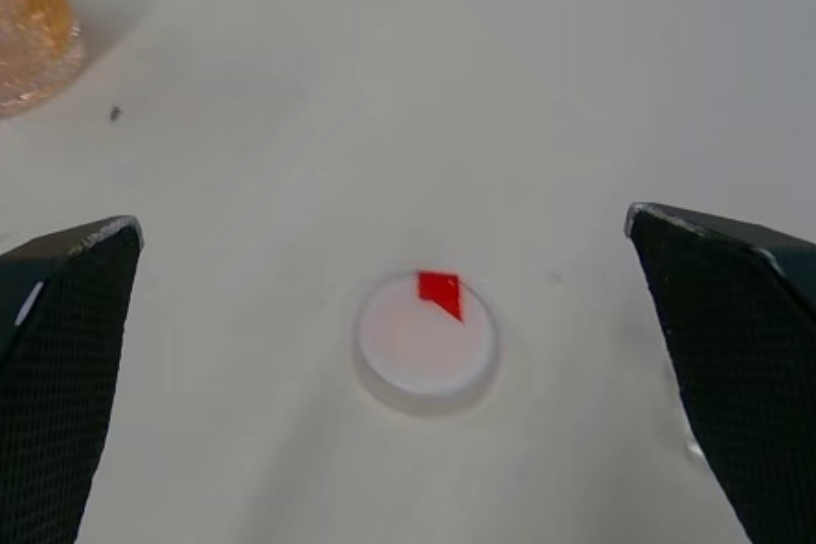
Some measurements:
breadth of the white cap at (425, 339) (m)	0.037
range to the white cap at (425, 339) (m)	0.186
